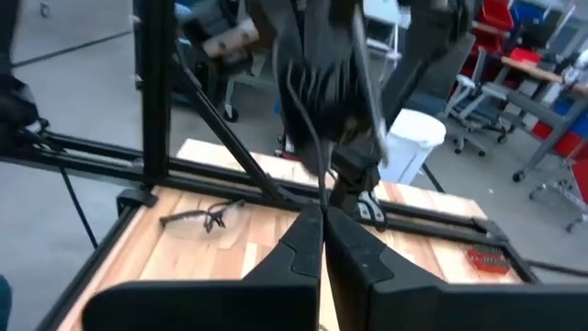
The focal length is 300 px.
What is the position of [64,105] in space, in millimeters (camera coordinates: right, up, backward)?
(-1590, 426, -2033)

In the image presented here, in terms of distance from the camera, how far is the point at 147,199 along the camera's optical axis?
0.500 m

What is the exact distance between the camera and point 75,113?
6.499ft

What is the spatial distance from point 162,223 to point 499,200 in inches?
111.28

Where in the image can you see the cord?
(322, 188)

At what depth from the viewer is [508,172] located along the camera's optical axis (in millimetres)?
3081

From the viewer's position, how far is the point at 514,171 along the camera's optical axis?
123.51 inches

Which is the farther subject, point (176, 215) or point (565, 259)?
point (565, 259)

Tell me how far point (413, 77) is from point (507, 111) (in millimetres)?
3953

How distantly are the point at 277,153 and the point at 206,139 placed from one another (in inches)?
20.32

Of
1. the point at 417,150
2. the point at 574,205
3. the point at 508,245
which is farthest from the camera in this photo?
the point at 574,205

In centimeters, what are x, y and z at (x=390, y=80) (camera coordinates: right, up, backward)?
(15.8, 14.3, -49.0)

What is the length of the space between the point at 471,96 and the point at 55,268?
11.812 ft

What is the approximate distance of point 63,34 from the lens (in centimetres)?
309.1

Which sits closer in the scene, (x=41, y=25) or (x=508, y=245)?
(x=508, y=245)

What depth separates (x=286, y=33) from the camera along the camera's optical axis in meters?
0.166

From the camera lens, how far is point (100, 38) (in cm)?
325.6

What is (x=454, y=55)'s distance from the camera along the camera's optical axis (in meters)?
2.489
